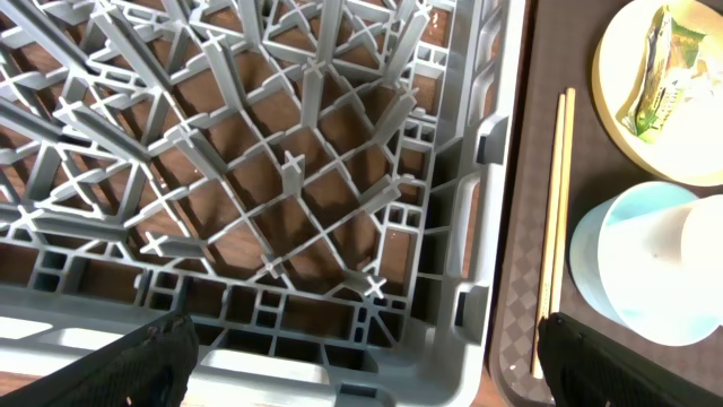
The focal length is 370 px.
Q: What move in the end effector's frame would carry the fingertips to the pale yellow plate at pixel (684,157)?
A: 296 mm to the right, 37 mm down and 251 mm forward
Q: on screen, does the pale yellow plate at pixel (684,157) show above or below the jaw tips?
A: above
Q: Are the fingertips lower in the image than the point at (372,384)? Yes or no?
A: no
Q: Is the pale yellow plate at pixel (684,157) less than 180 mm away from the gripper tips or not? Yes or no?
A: no
